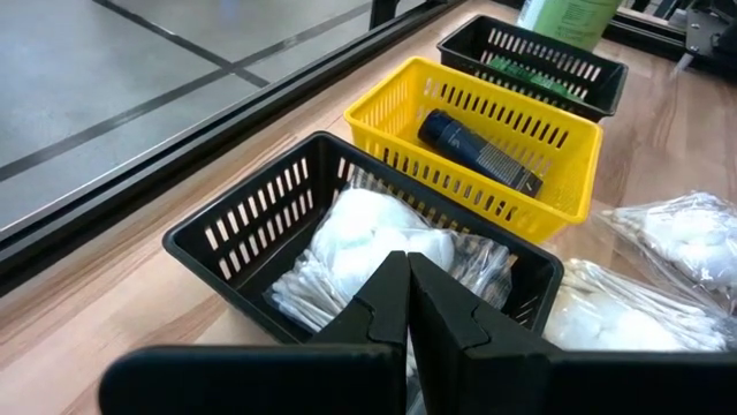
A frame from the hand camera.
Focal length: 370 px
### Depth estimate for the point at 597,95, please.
0.353 m

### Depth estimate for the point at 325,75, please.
0.352 m

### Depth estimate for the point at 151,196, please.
0.245 m

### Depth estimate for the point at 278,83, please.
0.323 m

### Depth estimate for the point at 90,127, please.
1.517 m

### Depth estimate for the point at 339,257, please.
0.192 m

